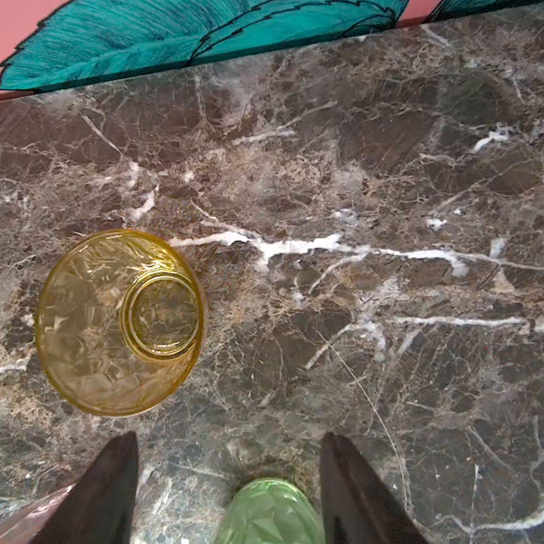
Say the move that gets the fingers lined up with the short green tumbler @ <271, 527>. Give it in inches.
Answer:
1.0 inches right and 4.3 inches down.
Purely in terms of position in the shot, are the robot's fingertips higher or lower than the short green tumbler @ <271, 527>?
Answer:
Higher.
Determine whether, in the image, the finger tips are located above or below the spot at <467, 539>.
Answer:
Above.
